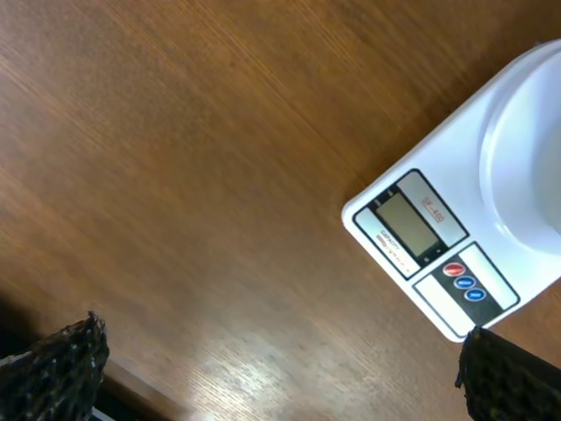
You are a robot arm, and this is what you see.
### From the tips of the fingers, how far forward along the approach axis is the scale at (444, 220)?
About 0.165 m

### Which way is the scale from the gripper, left or right?
Right

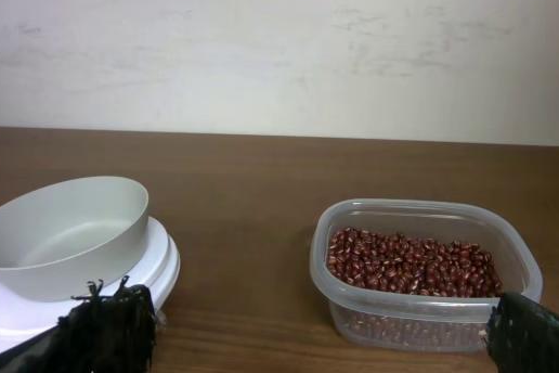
### From the tips of the fingers, how far forward along the approach axis is the bowl at (64, 235)?
About 0.193 m

### Which way is the bowl at (64, 235) from the gripper, left or right?
Left

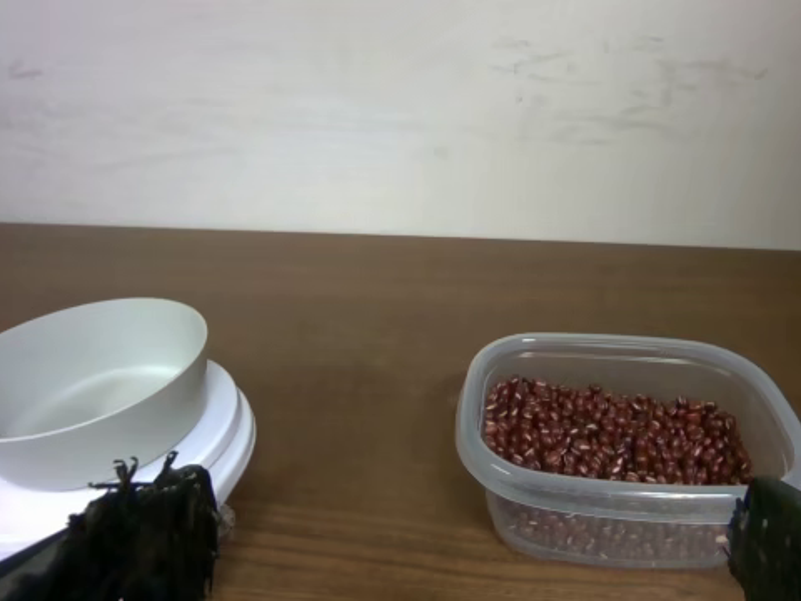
### From the tips of the fingers, how far forward along the approach axis is the bowl at (80, 386)?
About 0.194 m

### Which way is the bowl at (80, 386) from the gripper, left or right?
Left

